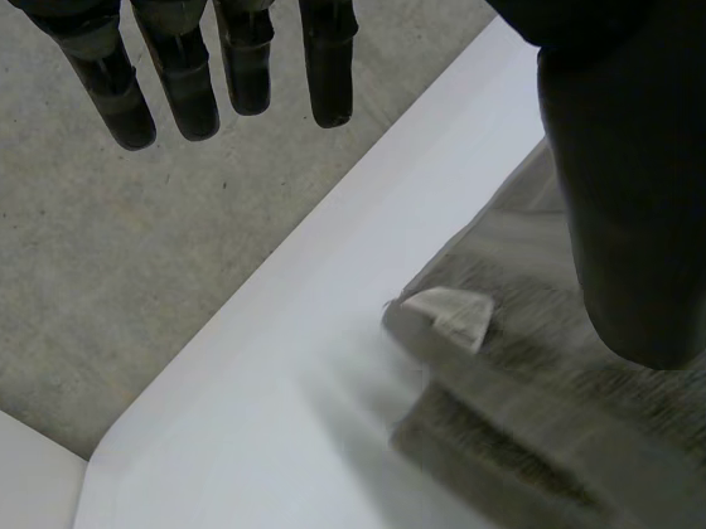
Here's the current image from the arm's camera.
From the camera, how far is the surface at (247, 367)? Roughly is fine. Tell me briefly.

Looking through the camera, the surface at (247, 367) is about 18 in away.

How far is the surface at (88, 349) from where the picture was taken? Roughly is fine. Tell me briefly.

The camera is separated from the surface at (88, 349) by 23 in.

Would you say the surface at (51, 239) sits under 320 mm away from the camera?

nope

